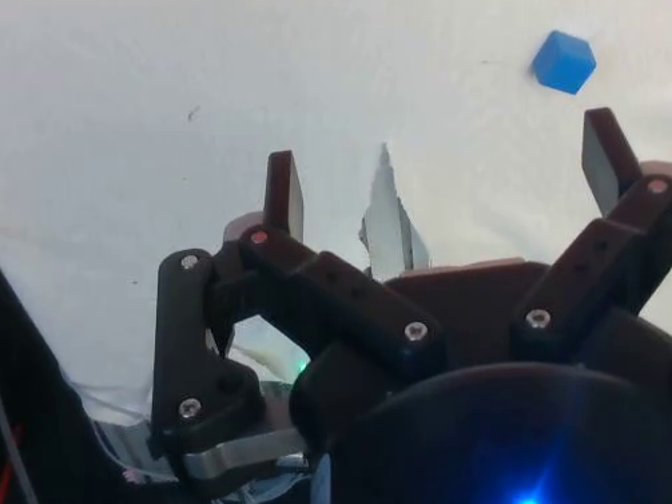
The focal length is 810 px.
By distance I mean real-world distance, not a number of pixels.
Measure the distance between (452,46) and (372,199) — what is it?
6.23 inches

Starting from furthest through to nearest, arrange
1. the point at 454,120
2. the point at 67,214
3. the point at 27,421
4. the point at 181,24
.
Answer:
the point at 27,421 → the point at 67,214 → the point at 454,120 → the point at 181,24

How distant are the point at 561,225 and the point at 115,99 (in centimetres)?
39.3

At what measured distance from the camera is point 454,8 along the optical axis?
0.572m

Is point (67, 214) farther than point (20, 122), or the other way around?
point (67, 214)

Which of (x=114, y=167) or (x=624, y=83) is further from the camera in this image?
(x=114, y=167)

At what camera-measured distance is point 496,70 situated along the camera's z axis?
60.8cm

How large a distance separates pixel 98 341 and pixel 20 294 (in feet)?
0.312

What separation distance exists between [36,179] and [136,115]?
117 mm

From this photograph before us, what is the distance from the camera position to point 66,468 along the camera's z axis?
1.125 metres

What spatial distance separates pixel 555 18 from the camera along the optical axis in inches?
22.77

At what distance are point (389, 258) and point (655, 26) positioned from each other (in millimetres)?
294

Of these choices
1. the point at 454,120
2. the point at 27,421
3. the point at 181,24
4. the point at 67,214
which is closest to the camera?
the point at 181,24

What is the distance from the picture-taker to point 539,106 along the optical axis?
2.074 feet

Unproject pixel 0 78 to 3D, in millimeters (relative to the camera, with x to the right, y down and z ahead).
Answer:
(-252, -130, 612)

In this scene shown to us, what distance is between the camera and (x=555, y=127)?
647mm

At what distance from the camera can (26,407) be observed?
119.0 centimetres

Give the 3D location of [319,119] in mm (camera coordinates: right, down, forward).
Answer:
(-13, -104, 639)

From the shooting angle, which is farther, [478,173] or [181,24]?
[478,173]

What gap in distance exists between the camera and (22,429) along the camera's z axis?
1.169 metres

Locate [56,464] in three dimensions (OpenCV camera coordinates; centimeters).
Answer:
(-38.9, 29.6, 113.1)

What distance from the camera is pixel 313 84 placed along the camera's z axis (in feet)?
2.023

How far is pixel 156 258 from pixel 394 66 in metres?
0.296
